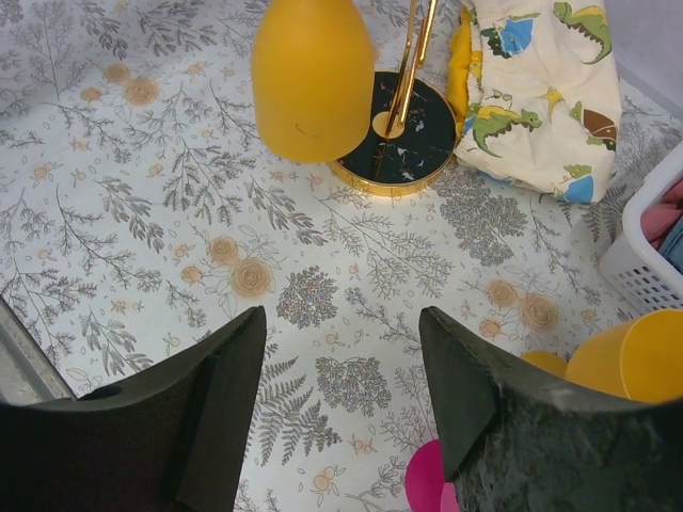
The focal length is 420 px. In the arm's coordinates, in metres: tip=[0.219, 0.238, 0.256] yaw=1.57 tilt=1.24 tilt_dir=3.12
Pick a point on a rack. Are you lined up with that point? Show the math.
Rack: at (428, 133)
Where the gripper would land if lowered vertically: (330, 377)
Error right in the image ≈ 0.103 m
Error up in the image ≈ 0.254 m
Image right, in the arm's axes = (cos(yaw), sin(yaw)) = (cos(1.57), sin(1.57)) = (0.001, 1.000)
Image up, in the arm's axes = (-sin(yaw), cos(yaw)) = (-1.000, 0.001)
Move = error right × image right + error up × image up = 0.103 × (0.001, 1.000) + 0.254 × (-1.000, 0.001) = (-0.254, 0.103) m
Target = tip + move = (0.219, 0.238) + (-0.254, 0.103) = (-0.035, 0.341) m
Distance to move = √((-0.254)² + 0.103²) = 0.274 m
Lined up (within 0.02 m)? 0.274 ≥ 0.02, so no
